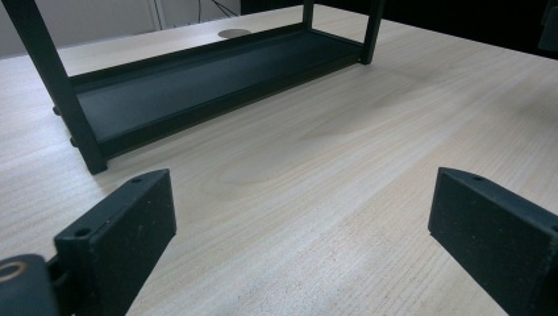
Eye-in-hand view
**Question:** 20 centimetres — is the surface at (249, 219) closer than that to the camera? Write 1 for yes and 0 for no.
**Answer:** 1

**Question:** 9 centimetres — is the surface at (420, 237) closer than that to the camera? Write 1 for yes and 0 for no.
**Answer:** 0

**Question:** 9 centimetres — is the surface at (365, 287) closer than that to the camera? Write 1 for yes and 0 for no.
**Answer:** 0

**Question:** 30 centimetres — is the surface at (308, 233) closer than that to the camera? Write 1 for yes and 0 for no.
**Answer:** 1

